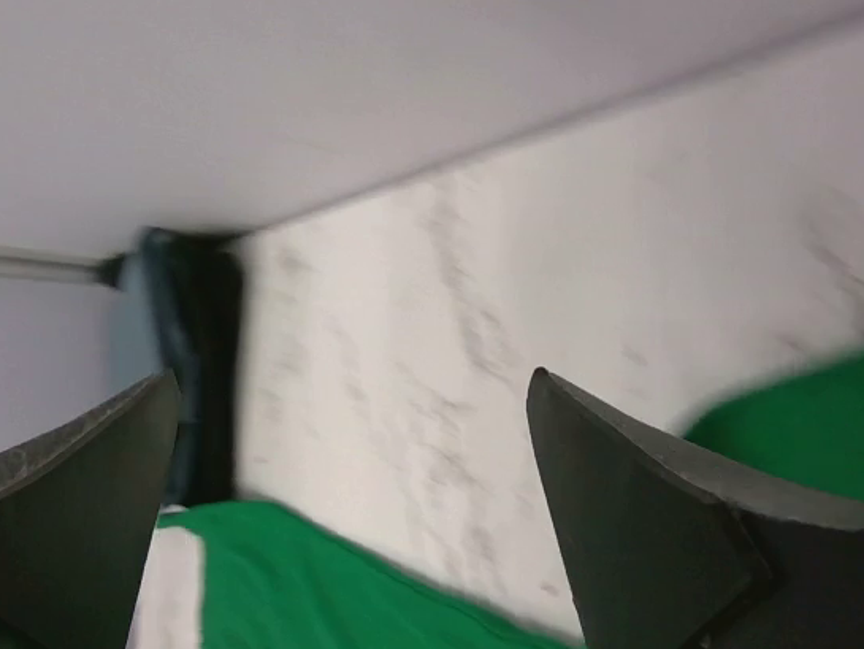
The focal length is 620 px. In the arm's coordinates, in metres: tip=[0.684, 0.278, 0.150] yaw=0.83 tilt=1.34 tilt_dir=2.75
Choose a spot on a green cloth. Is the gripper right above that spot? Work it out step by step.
Green cloth: pixel (302, 605)
Where the gripper would land: (636, 415)
Offset right in the picture: about -0.242 m
Offset up in the picture: about -0.093 m
Picture right, in the arm's axes = (cos(yaw), sin(yaw)) = (cos(0.83), sin(0.83)) = (0.675, 0.738)
Picture up, in the arm's axes = (-sin(yaw), cos(yaw)) = (-0.738, 0.675)
Move = offset right * picture right + offset up * picture up = -0.242 * (0.675, 0.738) + (-0.093) * (-0.738, 0.675) = (-0.095, -0.241) m
New position = tip + move = (0.684, 0.278) + (-0.095, -0.241) = (0.589, 0.037) m
Length of the move = sqrt((-0.095)^2 + (-0.241)^2) = 0.259 m
Lined up (within 0.02 m)? 0.259 >= 0.02, so no
